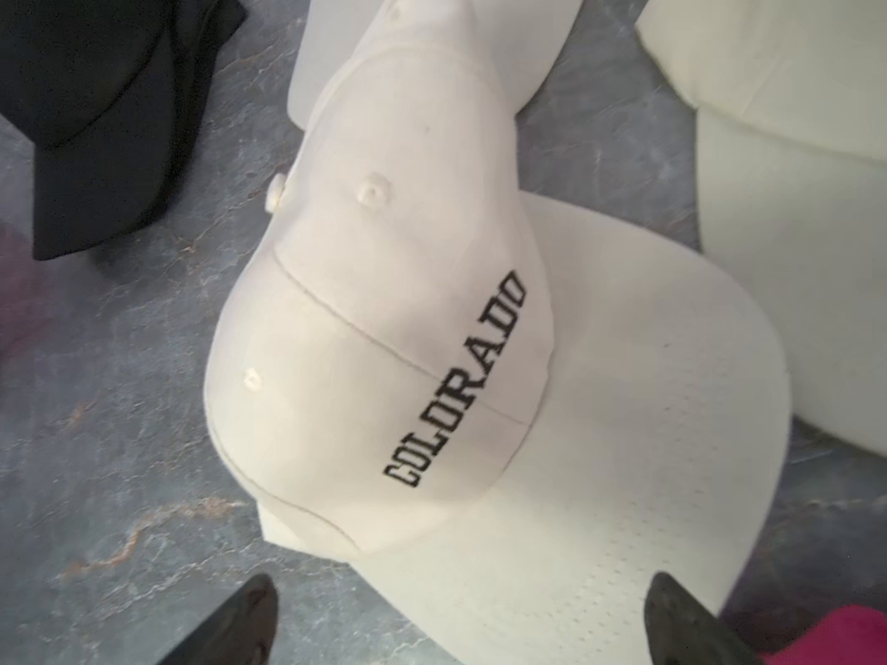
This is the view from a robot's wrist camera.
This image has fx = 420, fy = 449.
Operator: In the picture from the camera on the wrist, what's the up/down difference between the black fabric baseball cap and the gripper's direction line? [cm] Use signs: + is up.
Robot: +12.5
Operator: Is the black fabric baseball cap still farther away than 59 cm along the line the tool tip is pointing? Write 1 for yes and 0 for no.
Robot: 0
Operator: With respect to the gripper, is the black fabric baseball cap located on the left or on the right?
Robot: left
